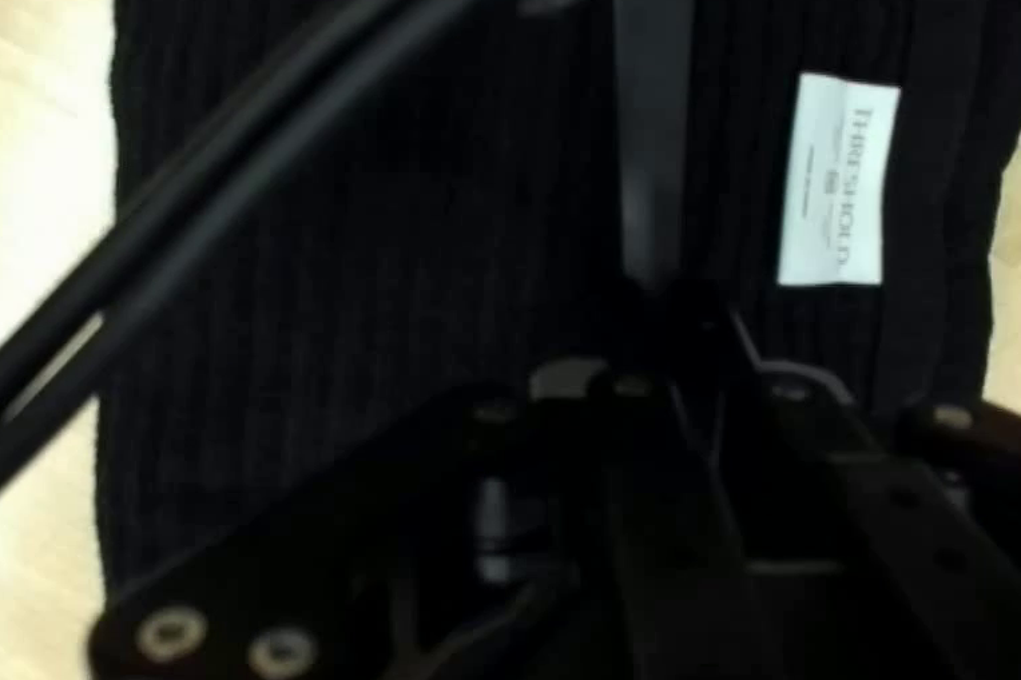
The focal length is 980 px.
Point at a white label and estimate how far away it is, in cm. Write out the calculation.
Pixel: (839, 179)
Endpoints: (828, 285), (849, 80)
Span in the image = √((849 - 828)² + (285 - 80)²) = 206 px
Physical span ≈ 3.9 cm
Distance from the camera = focal length · physical span / span in the image = 980 · 3.9 / 206 = 18.6 cm
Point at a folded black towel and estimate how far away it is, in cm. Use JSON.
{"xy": [377, 326], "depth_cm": 18.5}
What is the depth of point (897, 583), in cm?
8.6
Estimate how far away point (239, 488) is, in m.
0.189
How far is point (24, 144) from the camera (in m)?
0.210
